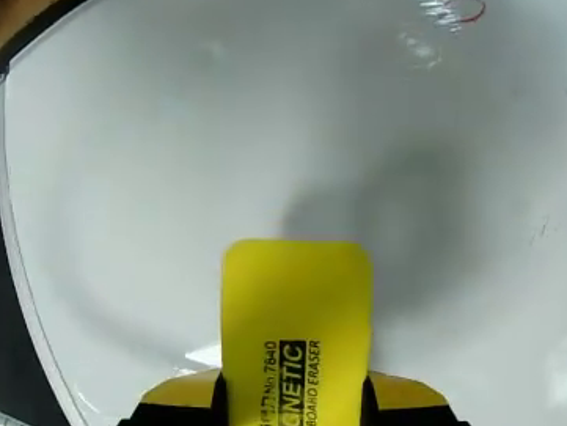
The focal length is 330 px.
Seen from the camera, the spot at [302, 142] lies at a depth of 176 mm.
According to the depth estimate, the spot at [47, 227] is 186 mm from the camera.
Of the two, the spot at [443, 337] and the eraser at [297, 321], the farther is the spot at [443, 337].
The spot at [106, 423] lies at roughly 166 mm from the camera.
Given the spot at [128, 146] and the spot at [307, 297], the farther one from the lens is the spot at [128, 146].
